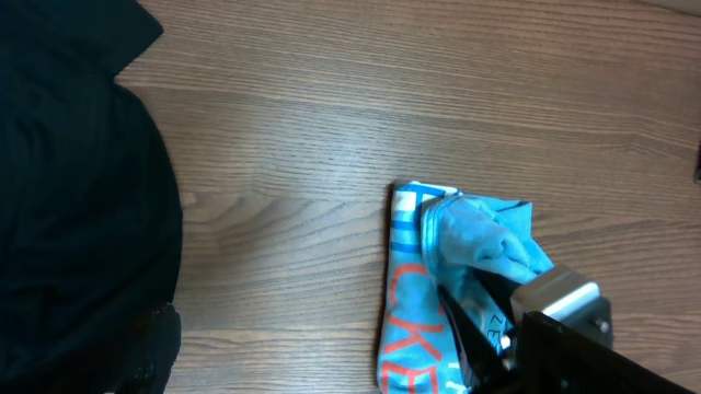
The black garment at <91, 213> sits 277 mm from the gripper's fingertips.
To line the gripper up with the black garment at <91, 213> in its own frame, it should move 206 mm to the left and 62 mm down.
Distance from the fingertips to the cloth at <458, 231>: 230 mm.
